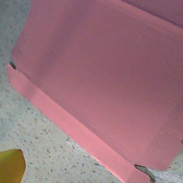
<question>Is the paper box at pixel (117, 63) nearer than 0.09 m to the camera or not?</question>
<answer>No.</answer>
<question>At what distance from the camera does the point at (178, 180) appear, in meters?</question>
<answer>Estimated at 0.156 m.</answer>
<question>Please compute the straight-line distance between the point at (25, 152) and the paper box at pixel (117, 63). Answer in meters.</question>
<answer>Looks like 0.171 m.</answer>
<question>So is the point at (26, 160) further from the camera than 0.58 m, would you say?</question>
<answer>No.</answer>
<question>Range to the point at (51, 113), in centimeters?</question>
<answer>I'd say 22.4 cm.</answer>
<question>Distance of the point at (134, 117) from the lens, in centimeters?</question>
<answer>The point at (134, 117) sits about 17.6 cm away.</answer>
